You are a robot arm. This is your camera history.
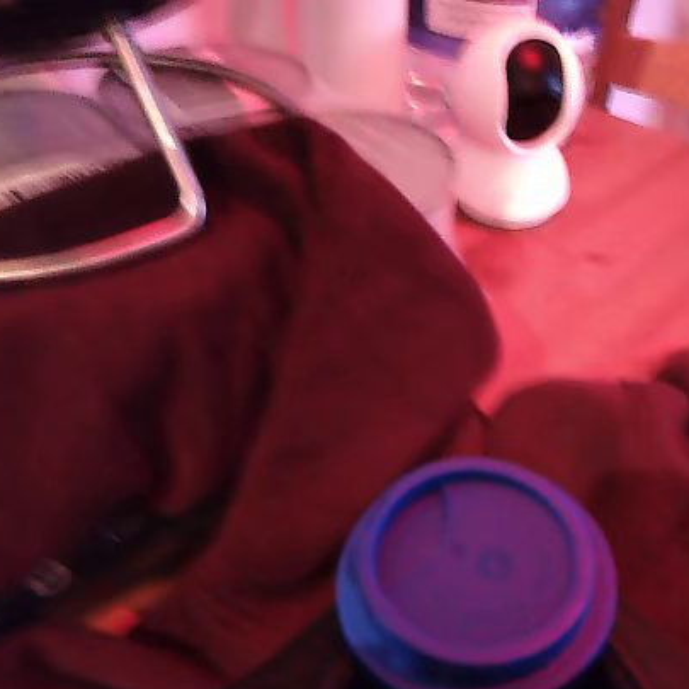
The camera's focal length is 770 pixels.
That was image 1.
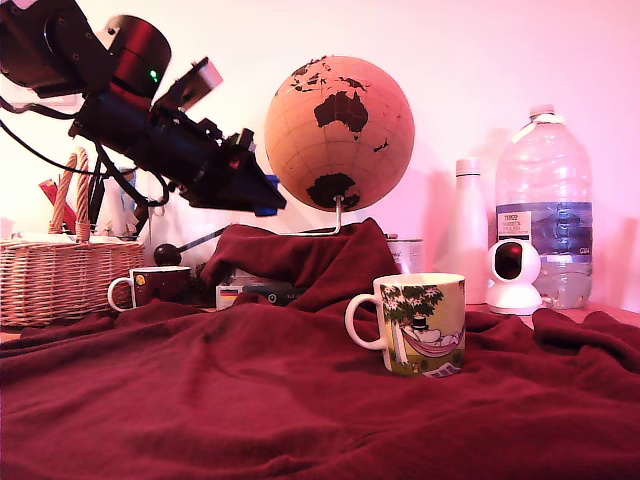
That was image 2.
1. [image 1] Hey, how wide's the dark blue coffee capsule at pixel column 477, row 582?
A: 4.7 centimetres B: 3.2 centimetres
B: 3.2 centimetres
